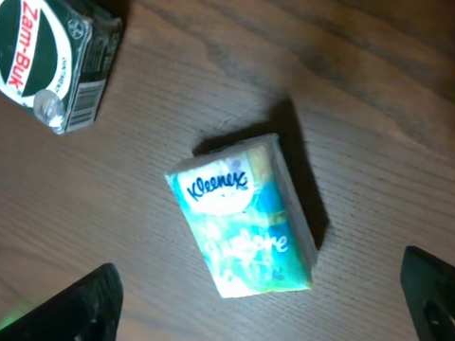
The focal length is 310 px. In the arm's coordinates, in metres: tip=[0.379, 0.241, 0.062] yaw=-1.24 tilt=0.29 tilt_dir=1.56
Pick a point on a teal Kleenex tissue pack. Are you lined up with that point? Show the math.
Teal Kleenex tissue pack: at (242, 217)
Spot straight below the gripper: (277, 220)
Offset right in the image ~ -0.015 m
Offset up in the image ~ 0.000 m
Image right, in the arm's axes = (cos(yaw), sin(yaw)) = (cos(-1.24), sin(-1.24)) = (0.325, -0.946)
Image up, in the arm's axes = (-sin(yaw), cos(yaw)) = (0.946, 0.325)
Move = offset right * image right + offset up * image up = -0.015 * (0.325, -0.946) + 0.000 * (0.946, 0.325) = (-0.005, 0.014) m
Target = tip + move = (0.379, 0.241) + (-0.005, 0.014) = (0.374, 0.255) m
Length of the move = sqrt((-0.005)**2 + 0.014**2) = 0.015 m
Lined up (within 0.02 m)? 0.015 < 0.02, so yes
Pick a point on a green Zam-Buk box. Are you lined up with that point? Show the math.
Green Zam-Buk box: at (41, 57)
Spot straight below the gripper: (277, 220)
Offset right in the image ~ -0.115 m
Offset up in the image ~ 0.067 m
Image right, in the arm's axes = (cos(yaw), sin(yaw)) = (cos(-1.24), sin(-1.24)) = (0.325, -0.946)
Image up, in the arm's axes = (-sin(yaw), cos(yaw)) = (0.946, 0.325)
Move = offset right * image right + offset up * image up = -0.115 * (0.325, -0.946) + 0.067 * (0.946, 0.325) = (0.026, 0.131) m
Target = tip + move = (0.379, 0.241) + (0.026, 0.131) = (0.405, 0.372) m
Length of the move = sqrt(0.026**2 + 0.131**2) = 0.134 m
Lined up (within 0.02 m)? 0.134 >= 0.02, so no
